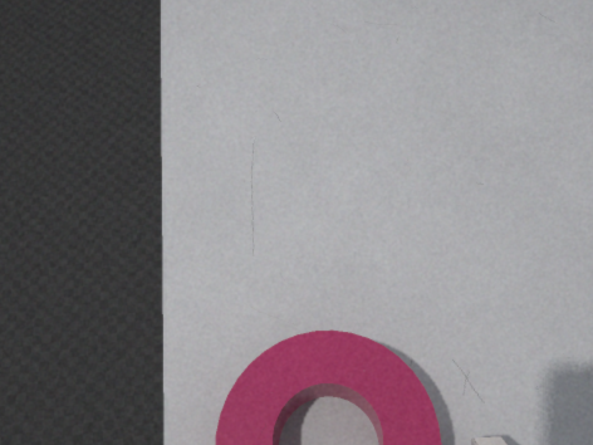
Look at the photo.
Q1. Need to know the nearer one: the spot at column 284, row 363 or the spot at column 3, row 175.
A1. The spot at column 284, row 363

Q2. How far is the spot at column 62, row 239 away from the spot at column 280, row 255 in cm?
A2. About 99.8 centimeters

Q3. Which one's further back, the spot at column 309, row 317 or the spot at column 62, row 239?
A3. The spot at column 62, row 239

Q4. Range to the spot at column 576, row 91 in cm?
A4. About 24.0 centimeters

